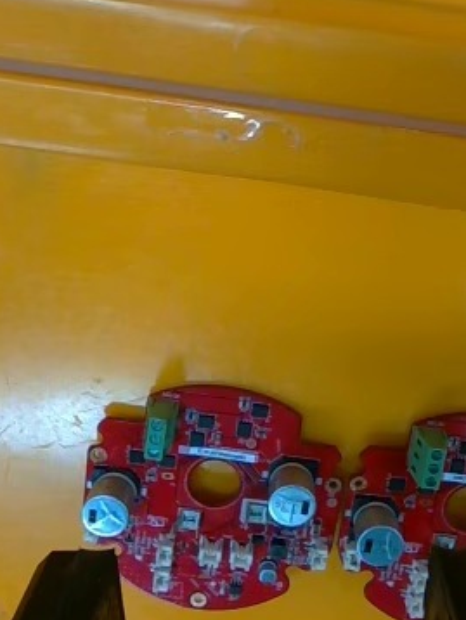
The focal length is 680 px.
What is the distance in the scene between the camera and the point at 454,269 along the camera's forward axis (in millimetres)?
212

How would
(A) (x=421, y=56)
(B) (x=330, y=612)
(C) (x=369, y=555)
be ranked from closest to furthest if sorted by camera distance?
1. (A) (x=421, y=56)
2. (C) (x=369, y=555)
3. (B) (x=330, y=612)

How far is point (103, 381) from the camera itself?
243 mm

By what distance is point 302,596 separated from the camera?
0.282 metres

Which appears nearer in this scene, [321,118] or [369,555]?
[321,118]

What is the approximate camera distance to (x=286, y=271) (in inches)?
8.58

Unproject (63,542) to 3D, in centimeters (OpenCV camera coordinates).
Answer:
(-6.6, 9.1, 28.0)

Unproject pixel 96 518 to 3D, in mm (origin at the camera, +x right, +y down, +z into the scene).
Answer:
(-46, 69, 239)

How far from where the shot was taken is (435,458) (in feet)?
0.750

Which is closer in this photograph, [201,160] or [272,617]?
[201,160]

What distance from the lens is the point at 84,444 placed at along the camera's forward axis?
25.6 cm

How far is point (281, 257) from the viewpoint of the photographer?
8.50 inches

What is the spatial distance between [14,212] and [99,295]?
0.123ft

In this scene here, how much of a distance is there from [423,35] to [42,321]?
0.522 feet

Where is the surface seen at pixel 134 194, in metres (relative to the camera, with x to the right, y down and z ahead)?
(-0.030, -0.036, 0.211)

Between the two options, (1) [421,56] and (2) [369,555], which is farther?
(2) [369,555]

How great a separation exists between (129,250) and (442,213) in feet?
0.326

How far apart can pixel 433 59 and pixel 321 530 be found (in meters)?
0.181

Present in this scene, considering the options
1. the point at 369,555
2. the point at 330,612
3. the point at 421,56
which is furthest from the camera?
the point at 330,612

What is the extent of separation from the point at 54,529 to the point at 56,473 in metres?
0.028

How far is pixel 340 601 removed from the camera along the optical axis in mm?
282

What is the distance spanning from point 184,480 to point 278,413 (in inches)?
1.67

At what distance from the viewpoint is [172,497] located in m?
0.255
